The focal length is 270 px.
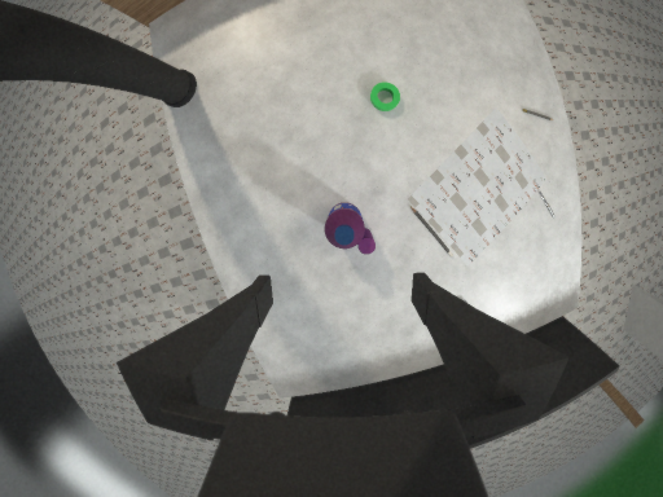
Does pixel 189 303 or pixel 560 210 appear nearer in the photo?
pixel 560 210

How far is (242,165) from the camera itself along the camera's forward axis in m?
0.533

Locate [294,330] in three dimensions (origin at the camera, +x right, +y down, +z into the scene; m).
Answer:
(-0.089, 0.197, 0.634)

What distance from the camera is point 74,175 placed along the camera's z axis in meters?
1.311

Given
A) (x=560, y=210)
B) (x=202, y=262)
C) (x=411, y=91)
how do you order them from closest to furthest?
1. (x=411, y=91)
2. (x=560, y=210)
3. (x=202, y=262)

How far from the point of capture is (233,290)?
2.015ft

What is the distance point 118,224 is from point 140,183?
0.349 metres

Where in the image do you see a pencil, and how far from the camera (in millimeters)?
[431,232], 543 millimeters

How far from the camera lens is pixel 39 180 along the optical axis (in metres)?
1.332

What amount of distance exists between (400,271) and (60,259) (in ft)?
8.634

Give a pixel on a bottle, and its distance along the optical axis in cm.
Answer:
(345,225), 40.9 cm

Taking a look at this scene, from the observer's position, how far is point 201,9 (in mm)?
425

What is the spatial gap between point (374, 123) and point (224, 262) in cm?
44.2

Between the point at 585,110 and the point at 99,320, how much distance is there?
384.5 cm

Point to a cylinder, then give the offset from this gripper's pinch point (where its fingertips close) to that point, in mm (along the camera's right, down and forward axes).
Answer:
[367, 243], offset (56, -34, 310)

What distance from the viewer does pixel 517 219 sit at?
0.529 metres

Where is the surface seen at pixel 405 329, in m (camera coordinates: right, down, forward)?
(0.177, 0.193, 0.618)

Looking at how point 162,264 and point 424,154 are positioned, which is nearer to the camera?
point 424,154

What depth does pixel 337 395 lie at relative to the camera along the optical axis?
764 millimetres

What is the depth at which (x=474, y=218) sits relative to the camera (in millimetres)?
535
